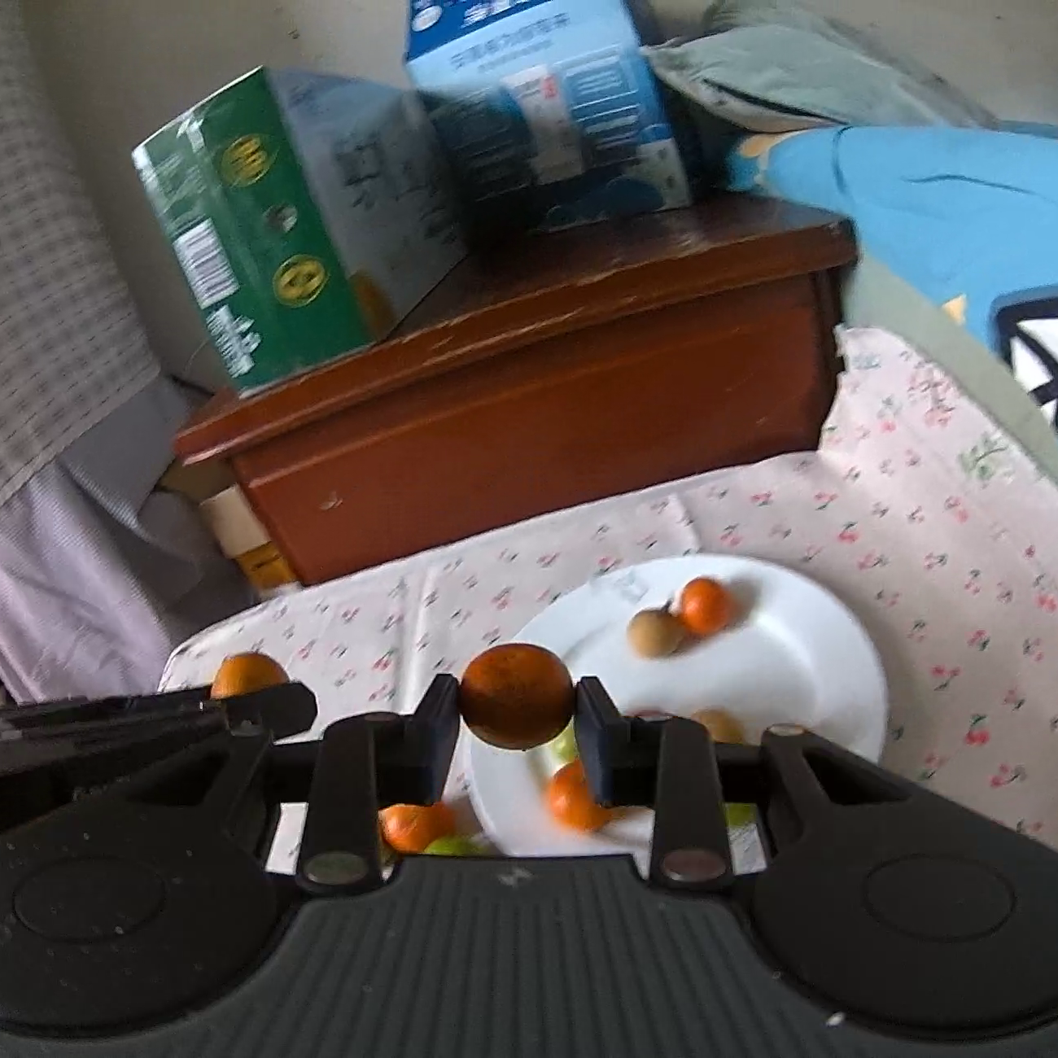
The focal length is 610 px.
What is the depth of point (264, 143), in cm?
27.4
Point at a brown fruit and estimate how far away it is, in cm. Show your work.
Position in the image: (514, 692)
Edges: (516, 644), (516, 749)
Size in pixels = 749 − 644 = 105 px
True size ≈ 2.5 cm
Depth = focal length × true size ÷ size in pixels = 610 × 2.5 ÷ 105 = 14.5 cm
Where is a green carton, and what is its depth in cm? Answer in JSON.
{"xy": [298, 192], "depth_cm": 29.4}
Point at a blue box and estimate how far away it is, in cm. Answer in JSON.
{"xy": [542, 101], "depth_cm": 44.2}
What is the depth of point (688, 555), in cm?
34.4
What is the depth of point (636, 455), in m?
0.413
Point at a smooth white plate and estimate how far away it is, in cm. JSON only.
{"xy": [799, 659], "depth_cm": 27.4}
